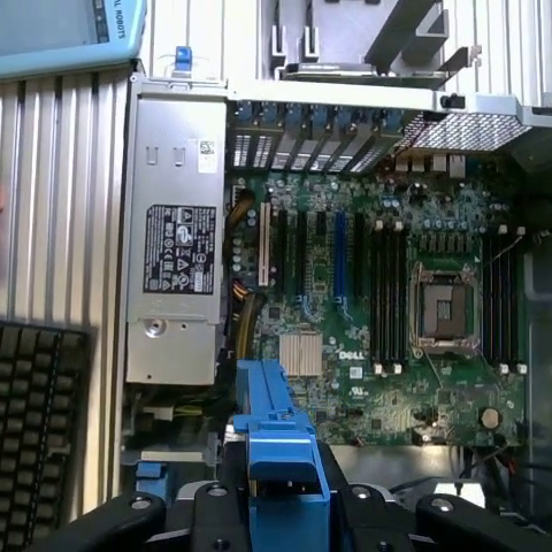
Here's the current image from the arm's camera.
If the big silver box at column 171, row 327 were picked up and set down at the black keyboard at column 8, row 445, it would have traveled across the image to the left.
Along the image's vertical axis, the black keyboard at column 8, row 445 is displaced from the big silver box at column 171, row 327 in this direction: down.
